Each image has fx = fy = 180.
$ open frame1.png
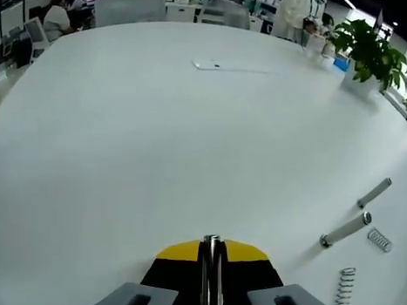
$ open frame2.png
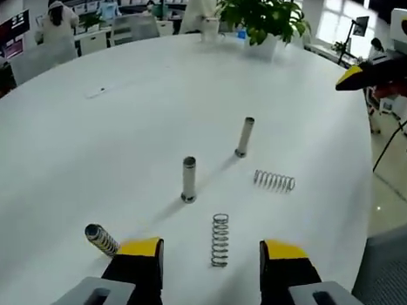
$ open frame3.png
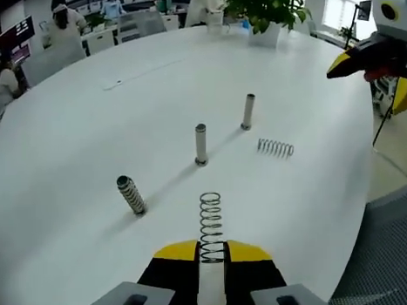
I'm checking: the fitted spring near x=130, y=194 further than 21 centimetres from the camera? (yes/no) No
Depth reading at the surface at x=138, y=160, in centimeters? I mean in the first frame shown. 17.5 centimetres
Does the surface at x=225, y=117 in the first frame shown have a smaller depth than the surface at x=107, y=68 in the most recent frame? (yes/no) Yes
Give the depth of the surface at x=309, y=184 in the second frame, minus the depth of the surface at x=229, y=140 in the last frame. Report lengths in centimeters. -4.8 centimetres
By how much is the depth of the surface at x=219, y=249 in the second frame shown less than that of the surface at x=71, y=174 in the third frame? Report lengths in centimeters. 7.0 centimetres
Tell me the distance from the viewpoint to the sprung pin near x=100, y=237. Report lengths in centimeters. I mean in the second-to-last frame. 10.7 centimetres
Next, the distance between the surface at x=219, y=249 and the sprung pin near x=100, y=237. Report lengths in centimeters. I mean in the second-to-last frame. 10.7 centimetres
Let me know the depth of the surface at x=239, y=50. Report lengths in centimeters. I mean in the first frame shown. 50.4 centimetres
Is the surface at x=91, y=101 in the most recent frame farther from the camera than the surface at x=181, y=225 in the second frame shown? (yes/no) Yes
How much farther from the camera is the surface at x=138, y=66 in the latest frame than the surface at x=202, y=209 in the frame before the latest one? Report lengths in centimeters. 32.9 centimetres
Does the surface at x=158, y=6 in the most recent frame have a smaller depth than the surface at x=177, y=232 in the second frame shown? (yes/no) No
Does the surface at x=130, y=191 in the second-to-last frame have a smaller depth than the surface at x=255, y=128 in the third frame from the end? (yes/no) Yes
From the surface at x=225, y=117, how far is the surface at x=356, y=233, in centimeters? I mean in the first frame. 23.0 centimetres
